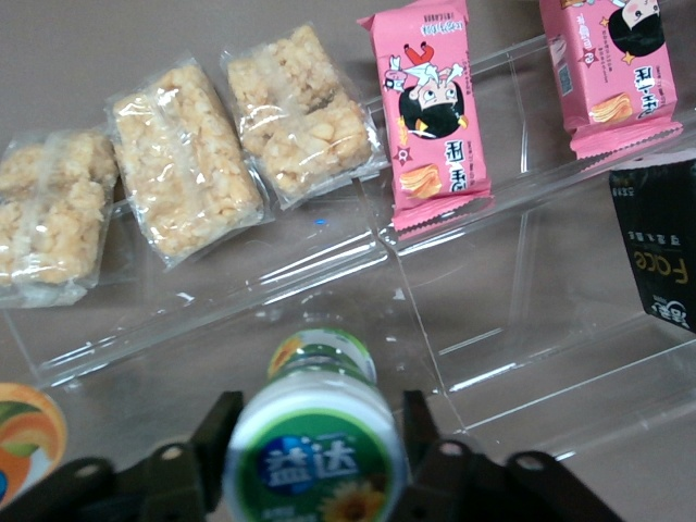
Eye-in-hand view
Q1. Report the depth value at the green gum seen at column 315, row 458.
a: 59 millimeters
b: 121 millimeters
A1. b

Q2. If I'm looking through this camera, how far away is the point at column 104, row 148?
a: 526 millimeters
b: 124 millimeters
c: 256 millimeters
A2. c

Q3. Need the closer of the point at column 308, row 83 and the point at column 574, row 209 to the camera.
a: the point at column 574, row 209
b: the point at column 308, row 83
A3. b

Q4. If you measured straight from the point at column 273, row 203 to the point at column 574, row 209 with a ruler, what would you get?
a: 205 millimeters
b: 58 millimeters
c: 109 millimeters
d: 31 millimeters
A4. a

